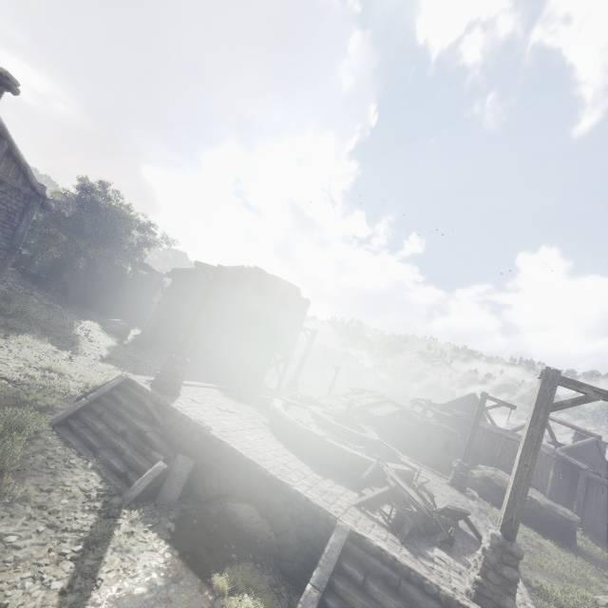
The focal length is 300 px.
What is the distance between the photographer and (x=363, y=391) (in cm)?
3441

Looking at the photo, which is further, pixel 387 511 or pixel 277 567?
pixel 387 511

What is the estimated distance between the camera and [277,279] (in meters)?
25.8

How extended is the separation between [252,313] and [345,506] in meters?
19.4

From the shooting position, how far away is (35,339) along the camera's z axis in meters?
14.8

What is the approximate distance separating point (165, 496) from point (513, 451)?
113 feet

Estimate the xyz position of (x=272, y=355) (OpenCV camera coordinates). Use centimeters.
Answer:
(-344, 559, 3281)

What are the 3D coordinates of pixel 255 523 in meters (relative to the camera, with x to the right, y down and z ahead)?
(-1.28, 5.76, 7.96)

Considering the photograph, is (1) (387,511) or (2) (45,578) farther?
(1) (387,511)

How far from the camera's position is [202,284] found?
25.6m

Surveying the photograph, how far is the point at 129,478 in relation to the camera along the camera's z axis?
24.0 feet

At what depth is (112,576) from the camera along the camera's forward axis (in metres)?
5.00

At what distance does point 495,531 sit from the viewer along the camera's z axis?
6082 millimetres

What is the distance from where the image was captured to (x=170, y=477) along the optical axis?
7539 mm

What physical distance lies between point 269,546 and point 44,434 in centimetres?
646

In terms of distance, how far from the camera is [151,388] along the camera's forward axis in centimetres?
987

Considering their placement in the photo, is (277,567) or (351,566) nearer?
(351,566)

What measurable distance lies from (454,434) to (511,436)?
8.16m

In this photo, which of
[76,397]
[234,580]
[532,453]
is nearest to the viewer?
[234,580]

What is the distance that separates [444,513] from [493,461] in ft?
94.7

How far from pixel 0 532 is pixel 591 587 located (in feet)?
68.9

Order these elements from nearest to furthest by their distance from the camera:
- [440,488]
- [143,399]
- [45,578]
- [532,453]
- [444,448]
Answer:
[45,578] → [532,453] → [143,399] → [440,488] → [444,448]

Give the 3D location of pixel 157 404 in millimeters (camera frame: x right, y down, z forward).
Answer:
(-4458, 3044, 9234)
